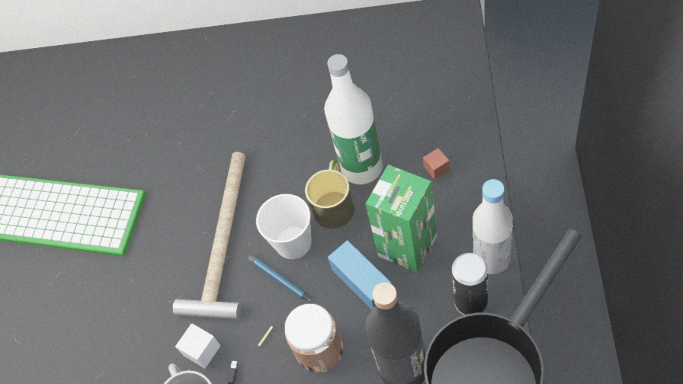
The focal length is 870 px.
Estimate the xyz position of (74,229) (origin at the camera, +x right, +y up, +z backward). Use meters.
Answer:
(-0.481, -0.068, -1.562)

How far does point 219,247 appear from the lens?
1491mm

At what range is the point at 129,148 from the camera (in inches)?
65.11

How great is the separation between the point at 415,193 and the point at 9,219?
0.777 m

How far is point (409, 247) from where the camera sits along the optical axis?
1.365 m

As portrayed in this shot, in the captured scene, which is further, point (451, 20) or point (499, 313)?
point (451, 20)

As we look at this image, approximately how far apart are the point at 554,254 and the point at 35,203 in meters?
0.937

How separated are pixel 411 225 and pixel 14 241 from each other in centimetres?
75.6

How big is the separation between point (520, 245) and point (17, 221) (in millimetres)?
1177

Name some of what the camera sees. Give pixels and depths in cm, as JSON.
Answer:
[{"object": "hammer", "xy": [218, 255], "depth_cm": 148.4}, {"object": "bottle", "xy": [396, 338], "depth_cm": 117.2}, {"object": "box", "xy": [402, 218], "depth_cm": 128.6}, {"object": "can", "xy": [470, 283], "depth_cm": 127.9}]

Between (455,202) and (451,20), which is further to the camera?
(451,20)

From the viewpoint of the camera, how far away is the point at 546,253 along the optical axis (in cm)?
212.6

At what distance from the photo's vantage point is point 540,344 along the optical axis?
2016 mm

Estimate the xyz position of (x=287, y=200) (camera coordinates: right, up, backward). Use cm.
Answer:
(-9.0, -1.5, -145.5)

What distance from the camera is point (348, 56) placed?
168.9 cm

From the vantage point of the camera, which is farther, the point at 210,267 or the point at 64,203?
the point at 64,203

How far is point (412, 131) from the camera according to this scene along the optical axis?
1.583m

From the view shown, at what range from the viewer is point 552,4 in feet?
8.217
